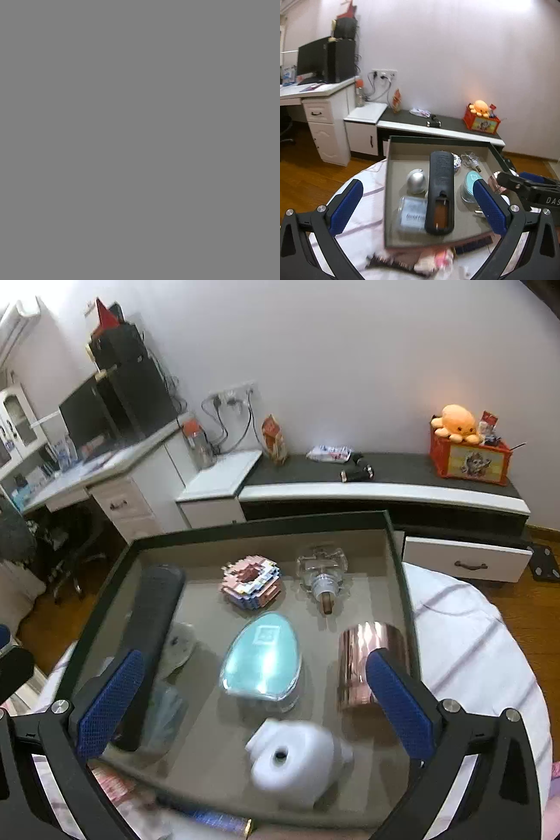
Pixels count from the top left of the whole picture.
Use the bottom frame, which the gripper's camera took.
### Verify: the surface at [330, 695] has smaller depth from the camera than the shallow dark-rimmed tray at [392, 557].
yes

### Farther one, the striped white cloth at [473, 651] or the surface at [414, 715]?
the striped white cloth at [473, 651]

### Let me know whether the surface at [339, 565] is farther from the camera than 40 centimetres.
no

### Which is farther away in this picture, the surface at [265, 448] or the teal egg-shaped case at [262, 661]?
the surface at [265, 448]

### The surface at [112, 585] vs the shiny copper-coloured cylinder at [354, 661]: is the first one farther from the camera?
yes

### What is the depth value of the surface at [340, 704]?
14.6 centimetres

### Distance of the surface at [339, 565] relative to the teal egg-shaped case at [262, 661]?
11.1 centimetres

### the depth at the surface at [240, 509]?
105.9 centimetres

